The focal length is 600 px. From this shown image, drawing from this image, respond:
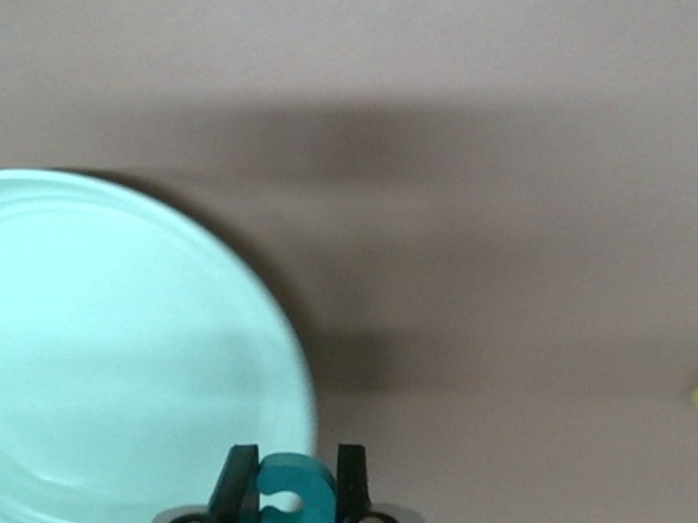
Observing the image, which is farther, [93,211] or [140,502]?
[140,502]

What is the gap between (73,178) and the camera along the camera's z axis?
206 mm

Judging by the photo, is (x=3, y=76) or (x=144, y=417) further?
(x=144, y=417)

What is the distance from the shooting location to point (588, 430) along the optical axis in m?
0.263

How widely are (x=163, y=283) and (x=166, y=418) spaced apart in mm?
63

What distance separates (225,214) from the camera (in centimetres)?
23.3

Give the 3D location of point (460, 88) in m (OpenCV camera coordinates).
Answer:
(0.040, -0.063, 0.217)

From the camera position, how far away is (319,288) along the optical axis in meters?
0.243

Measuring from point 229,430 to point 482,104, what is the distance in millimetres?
169

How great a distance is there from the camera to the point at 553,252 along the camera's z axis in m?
0.237

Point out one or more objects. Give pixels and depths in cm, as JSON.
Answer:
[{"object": "green plate", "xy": [51, 370], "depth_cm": 25.3}]

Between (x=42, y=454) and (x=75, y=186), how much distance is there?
5.23 inches

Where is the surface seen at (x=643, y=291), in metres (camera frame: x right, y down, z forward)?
(0.117, 0.012, 0.242)

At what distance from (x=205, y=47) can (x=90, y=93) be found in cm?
4.7

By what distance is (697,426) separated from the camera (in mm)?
262

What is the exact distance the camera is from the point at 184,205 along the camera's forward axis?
9.15 inches

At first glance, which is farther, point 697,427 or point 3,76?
point 697,427

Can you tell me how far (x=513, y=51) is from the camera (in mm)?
213
